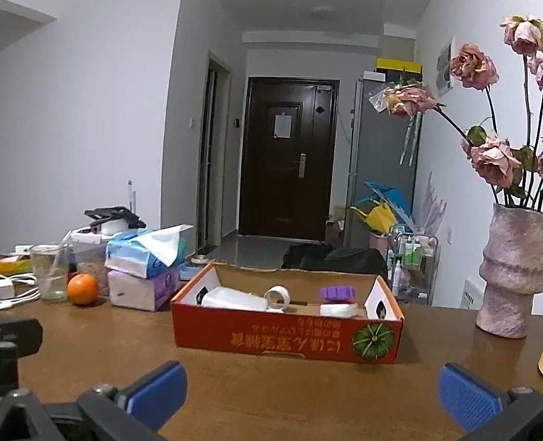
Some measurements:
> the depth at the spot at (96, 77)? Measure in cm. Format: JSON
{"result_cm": 294.7}
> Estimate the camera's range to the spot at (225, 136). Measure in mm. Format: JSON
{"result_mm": 4432}
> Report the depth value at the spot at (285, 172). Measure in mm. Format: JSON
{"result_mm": 5033}
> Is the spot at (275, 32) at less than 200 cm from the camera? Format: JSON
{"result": false}
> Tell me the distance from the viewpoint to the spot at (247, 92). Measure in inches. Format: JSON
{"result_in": 195.9}
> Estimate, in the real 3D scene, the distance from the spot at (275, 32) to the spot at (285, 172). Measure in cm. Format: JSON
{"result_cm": 185.6}
